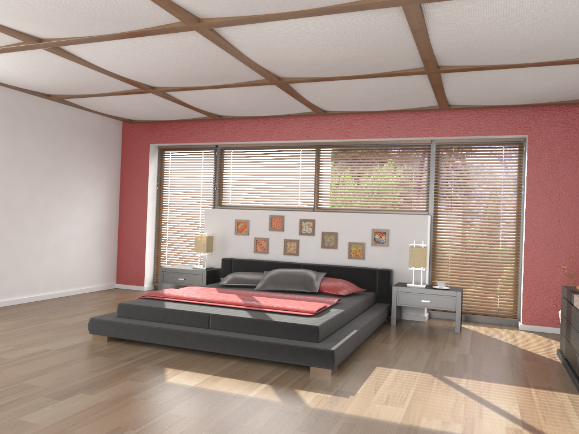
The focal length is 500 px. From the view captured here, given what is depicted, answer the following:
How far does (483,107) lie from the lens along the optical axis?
531cm

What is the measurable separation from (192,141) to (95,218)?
170 cm

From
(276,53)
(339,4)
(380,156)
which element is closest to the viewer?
(339,4)

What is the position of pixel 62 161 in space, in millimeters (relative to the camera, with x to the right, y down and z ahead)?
(-2869, -704, 6337)

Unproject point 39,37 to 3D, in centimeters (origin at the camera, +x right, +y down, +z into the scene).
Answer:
(-188, -135, 378)

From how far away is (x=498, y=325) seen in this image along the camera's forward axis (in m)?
5.57

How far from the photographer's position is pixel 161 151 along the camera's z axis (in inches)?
287

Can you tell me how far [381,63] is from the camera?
3935 mm

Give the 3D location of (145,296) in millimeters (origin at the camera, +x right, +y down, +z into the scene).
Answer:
(-1341, 740, 4673)

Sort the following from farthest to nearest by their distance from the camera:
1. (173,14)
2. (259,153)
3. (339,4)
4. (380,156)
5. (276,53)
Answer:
(259,153)
(380,156)
(276,53)
(173,14)
(339,4)

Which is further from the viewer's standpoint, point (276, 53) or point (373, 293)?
point (373, 293)

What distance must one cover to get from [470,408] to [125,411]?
6.55ft

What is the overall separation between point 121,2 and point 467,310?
473 centimetres

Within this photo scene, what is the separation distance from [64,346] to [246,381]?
167 cm

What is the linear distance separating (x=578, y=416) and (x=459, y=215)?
312cm

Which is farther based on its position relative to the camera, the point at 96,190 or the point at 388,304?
the point at 96,190

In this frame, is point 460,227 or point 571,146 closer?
point 571,146

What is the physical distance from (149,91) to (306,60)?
2.05 meters

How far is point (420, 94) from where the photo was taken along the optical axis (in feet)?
15.9

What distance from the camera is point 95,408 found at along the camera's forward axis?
278 centimetres

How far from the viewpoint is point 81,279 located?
6698 mm

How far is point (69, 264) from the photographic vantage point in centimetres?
650

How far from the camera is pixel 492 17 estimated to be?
3.00 metres
